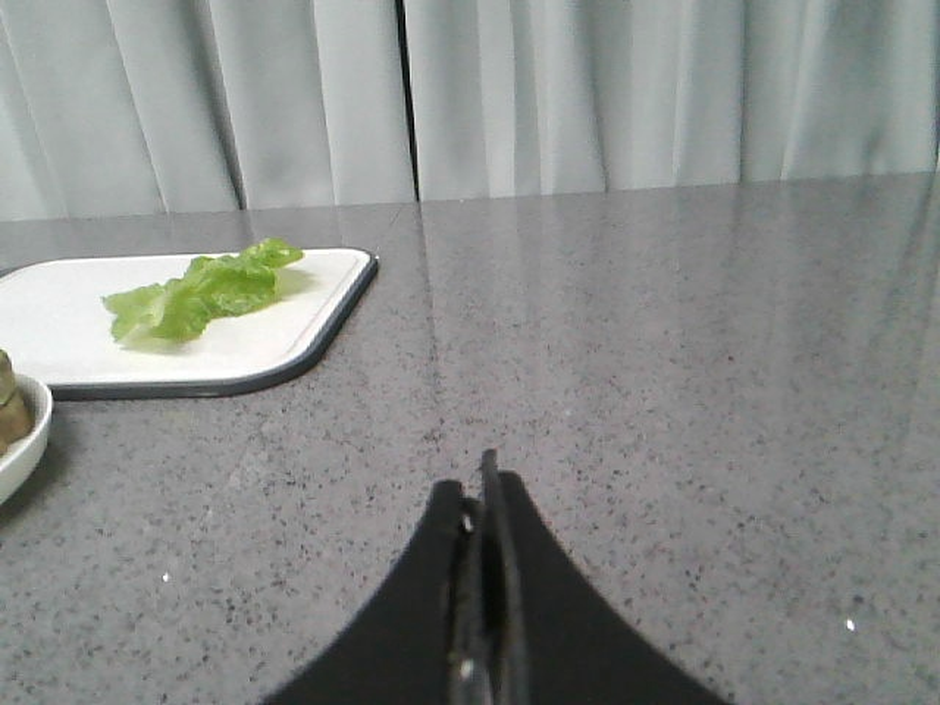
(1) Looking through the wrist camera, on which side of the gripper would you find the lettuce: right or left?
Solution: Left
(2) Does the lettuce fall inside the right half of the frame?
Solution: No
